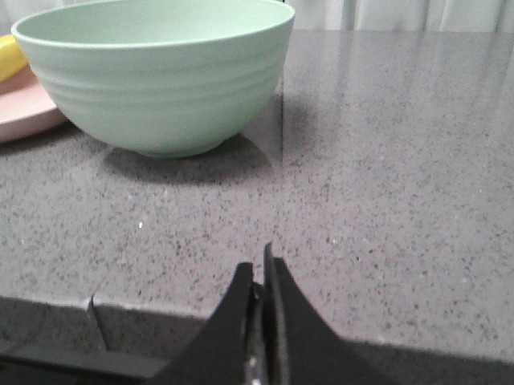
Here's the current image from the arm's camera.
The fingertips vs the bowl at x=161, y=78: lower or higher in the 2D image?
lower
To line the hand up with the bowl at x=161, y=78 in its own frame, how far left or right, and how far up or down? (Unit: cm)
5.6 cm to the left, 4.8 cm up
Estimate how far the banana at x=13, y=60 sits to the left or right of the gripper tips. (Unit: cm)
26.3 cm to the left
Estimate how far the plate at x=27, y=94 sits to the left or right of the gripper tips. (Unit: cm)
24.7 cm to the left
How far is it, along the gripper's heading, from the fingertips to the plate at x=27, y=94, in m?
approx. 0.332 m
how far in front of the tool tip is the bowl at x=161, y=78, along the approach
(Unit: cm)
approx. 13.1 cm
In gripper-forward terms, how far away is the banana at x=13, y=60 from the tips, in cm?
approx. 34.5 cm
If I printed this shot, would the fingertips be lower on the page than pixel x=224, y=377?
no
